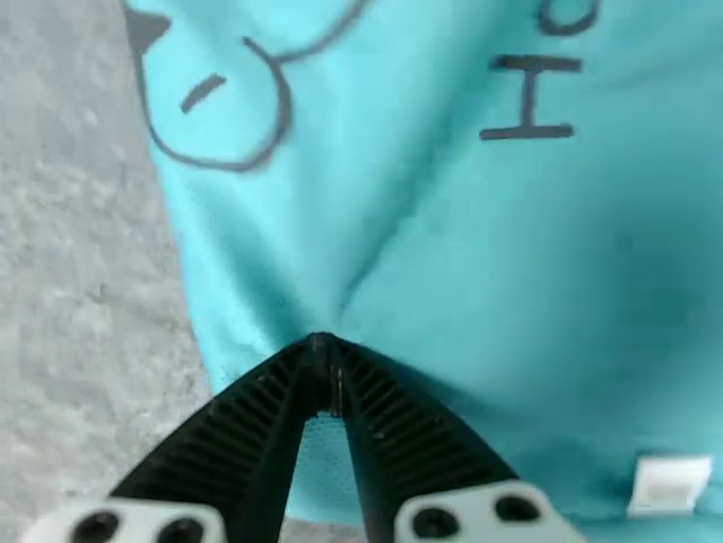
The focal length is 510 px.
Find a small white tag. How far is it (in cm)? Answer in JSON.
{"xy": [671, 482], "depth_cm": 12.1}
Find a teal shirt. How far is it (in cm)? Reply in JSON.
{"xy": [453, 227], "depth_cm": 11.6}
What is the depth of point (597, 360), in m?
0.117
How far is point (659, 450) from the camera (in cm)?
12.0
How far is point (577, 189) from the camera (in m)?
0.109
